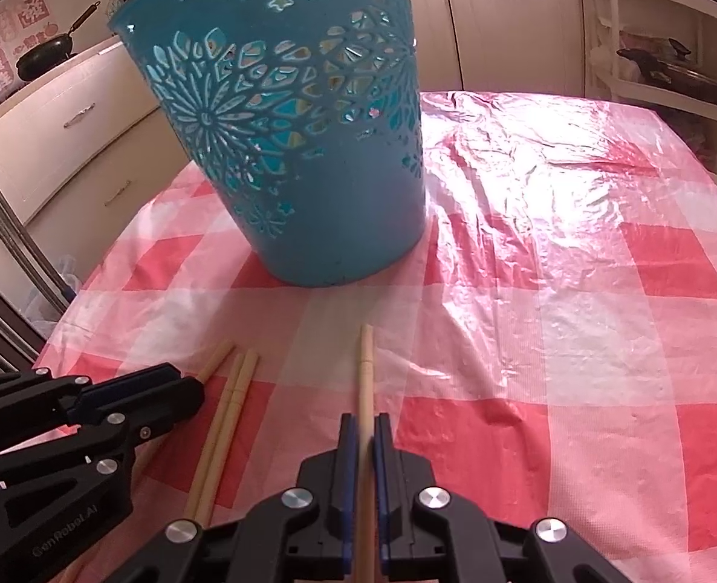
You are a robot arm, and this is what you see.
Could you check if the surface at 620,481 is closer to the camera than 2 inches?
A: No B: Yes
A

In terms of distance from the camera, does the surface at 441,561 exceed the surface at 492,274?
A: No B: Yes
A

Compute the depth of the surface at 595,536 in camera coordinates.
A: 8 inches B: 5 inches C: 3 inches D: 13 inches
C

